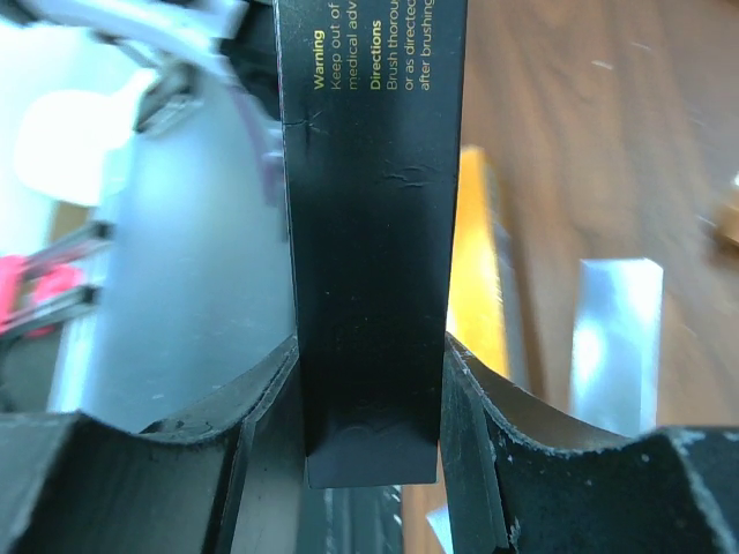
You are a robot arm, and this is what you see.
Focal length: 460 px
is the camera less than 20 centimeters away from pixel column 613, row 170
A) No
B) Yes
A)

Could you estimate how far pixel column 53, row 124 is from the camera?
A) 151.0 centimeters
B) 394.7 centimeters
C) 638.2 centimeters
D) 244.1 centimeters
A)

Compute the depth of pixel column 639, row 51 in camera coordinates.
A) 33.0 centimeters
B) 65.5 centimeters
A)

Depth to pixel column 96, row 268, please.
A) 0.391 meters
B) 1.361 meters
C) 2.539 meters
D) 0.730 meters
D)

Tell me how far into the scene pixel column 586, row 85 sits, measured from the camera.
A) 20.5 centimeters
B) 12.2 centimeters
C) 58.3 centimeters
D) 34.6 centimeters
D)

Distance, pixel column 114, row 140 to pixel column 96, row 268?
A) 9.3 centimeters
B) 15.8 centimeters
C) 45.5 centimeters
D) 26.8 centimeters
D)

